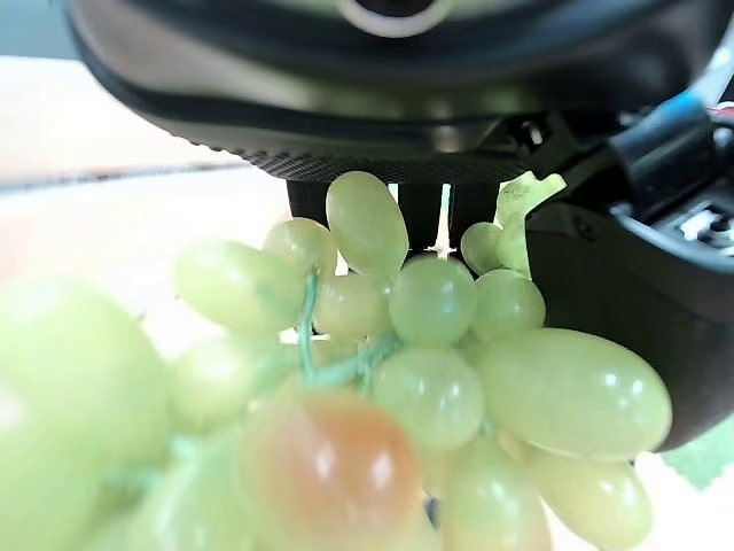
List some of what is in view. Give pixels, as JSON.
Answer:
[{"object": "grapes", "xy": [436, 378]}]

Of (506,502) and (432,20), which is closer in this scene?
(432,20)

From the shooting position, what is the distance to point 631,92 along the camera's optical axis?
1.90 inches

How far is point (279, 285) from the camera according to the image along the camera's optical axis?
0.071 metres

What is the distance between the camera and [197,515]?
55mm

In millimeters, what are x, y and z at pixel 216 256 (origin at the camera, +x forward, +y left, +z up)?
(66, 32, 6)

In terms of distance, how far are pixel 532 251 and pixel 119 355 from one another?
0.260ft

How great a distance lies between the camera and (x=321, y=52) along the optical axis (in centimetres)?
4.4

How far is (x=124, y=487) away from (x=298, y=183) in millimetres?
82

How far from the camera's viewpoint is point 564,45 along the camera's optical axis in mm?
43

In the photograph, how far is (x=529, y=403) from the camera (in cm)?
6.4

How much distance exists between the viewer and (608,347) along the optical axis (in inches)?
2.43

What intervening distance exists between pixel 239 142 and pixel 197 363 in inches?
1.62

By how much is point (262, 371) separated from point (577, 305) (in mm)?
62

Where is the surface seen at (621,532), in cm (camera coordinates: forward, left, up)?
(6.9, -4.7, -4.9)

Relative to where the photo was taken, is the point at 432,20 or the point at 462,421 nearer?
the point at 432,20

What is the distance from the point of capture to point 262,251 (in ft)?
0.236
